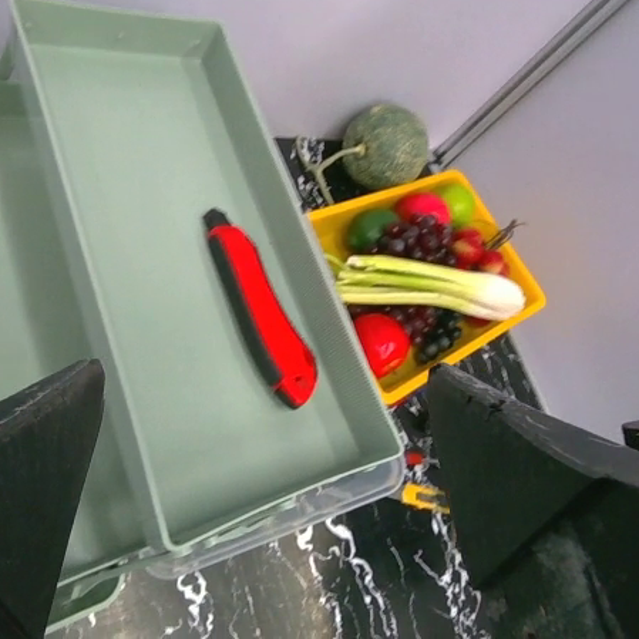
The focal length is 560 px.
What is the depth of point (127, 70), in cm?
44.8
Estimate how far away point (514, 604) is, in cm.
9.7
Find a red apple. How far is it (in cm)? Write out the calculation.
Pixel: (412, 205)
Edge pixels: (396, 205), (447, 210)
Span in the image = √((447 − 396)² + (210 − 205)²) = 51 px
Real span ≈ 7.1 cm
Distance from the camera = focal length × real span ÷ span in the image = 560 × 7.1 ÷ 51 = 78.0 cm
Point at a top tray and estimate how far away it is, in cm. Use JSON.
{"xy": [151, 137], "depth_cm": 43.0}
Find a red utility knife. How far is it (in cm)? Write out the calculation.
Pixel: (285, 360)
Edge pixels: (206, 213), (306, 401)
Span in the image = √((306 − 206)² + (401 − 213)²) = 213 px
Real span ≈ 15.6 cm
Distance from the camera = focal length × real span ÷ span in the image = 560 × 15.6 ÷ 213 = 41.0 cm
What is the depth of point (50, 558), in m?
0.114
